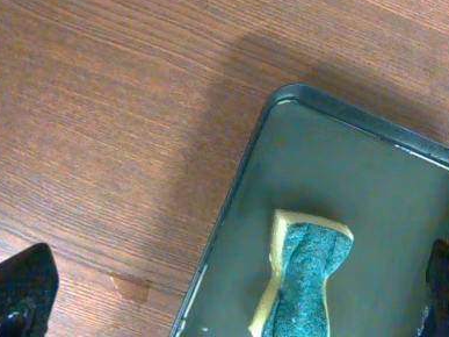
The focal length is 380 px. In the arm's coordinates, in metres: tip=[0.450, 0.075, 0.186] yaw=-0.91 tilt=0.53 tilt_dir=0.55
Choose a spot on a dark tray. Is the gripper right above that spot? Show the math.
Dark tray: at (340, 166)
Going straight down, the gripper lands at: (227, 191)
Gap right in the image ≈ 0.088 m
Gap up in the image ≈ 0.019 m
Image right, in the arm's axes = (cos(yaw), sin(yaw)) = (cos(-0.91), sin(-0.91)) = (0.614, -0.790)
Image up, in the arm's axes = (-sin(yaw), cos(yaw)) = (0.790, 0.614)
Move = gap right · image right + gap up · image up = 0.088 · (0.614, -0.790) + 0.019 · (0.790, 0.614) = (0.069, -0.058) m
Target = tip + move = (0.450, 0.075) + (0.069, -0.058) = (0.519, 0.017) m
Length of the move = √(0.069² + (-0.058)²) = 0.090 m
Lined up (within 0.02 m)? 0.090 ≥ 0.02, so no
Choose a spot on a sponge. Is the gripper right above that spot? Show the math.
Sponge: at (311, 239)
Going straight down, the gripper lands at: (227, 191)
Gap right in the image ≈ 0.058 m
Gap up in the image ≈ -0.031 m
Image right, in the arm's axes = (cos(yaw), sin(yaw)) = (cos(-0.91), sin(-0.91)) = (0.614, -0.790)
Image up, in the arm's axes = (-sin(yaw), cos(yaw)) = (0.790, 0.614)
Move = gap right · image right + gap up · image up = 0.058 · (0.614, -0.790) + (-0.031) · (0.790, 0.614) = (0.011, -0.065) m
Target = tip + move = (0.450, 0.075) + (0.011, -0.065) = (0.461, 0.010) m
Length of the move = √(0.011² + (-0.065)²) = 0.066 m
Lined up (within 0.02 m)? 0.066 ≥ 0.02, so no
